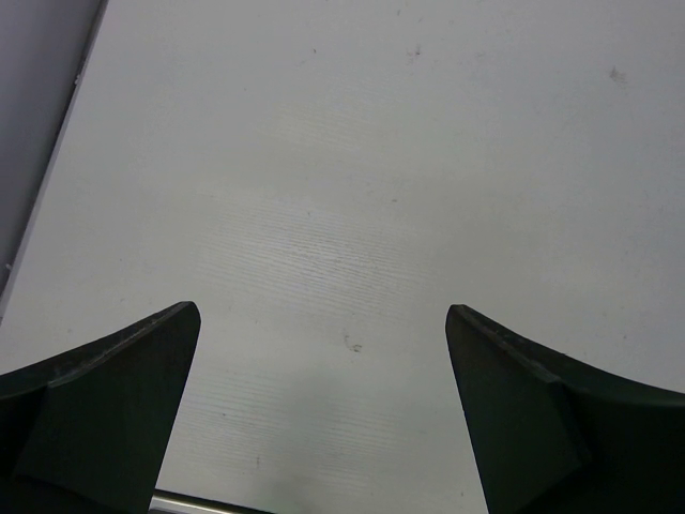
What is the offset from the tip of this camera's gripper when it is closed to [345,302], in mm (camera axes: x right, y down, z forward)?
(11, 15, 197)

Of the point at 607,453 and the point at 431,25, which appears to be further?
the point at 431,25

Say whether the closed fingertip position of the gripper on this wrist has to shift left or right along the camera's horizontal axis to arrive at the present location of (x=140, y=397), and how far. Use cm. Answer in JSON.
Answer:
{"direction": "left", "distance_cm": 4.4}

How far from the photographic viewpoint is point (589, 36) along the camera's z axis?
392 millimetres

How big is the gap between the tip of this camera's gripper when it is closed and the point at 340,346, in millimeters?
198

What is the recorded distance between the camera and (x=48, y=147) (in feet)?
1.237

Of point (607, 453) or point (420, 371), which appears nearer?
point (607, 453)

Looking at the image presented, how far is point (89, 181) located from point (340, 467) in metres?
0.315

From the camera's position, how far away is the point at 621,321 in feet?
1.160

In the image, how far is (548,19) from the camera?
1.289 ft

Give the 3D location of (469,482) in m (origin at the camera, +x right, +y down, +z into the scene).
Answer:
(0.104, 0.174, 0.329)

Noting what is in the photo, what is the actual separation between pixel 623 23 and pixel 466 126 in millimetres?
193

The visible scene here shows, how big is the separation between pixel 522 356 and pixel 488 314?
269mm

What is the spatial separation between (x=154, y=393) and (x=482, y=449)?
9.2cm

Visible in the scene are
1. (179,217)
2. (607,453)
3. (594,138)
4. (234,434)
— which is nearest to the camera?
(607,453)

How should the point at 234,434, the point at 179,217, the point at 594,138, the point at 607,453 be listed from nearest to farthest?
the point at 607,453 → the point at 234,434 → the point at 179,217 → the point at 594,138

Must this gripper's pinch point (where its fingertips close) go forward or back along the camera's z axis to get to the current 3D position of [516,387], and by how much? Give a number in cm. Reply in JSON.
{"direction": "back", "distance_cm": 5.5}

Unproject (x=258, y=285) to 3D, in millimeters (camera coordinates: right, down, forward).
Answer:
(-66, 18, 345)

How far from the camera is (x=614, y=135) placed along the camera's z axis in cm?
37.9

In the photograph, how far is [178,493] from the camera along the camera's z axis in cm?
32.0

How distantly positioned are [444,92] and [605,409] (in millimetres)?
365

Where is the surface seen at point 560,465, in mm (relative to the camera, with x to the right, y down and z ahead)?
(41, 37, 76)

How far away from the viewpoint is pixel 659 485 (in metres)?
0.057

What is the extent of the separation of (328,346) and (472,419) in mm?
223

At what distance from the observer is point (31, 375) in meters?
0.080

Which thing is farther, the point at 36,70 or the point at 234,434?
the point at 36,70

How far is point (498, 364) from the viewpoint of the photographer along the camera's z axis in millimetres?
104
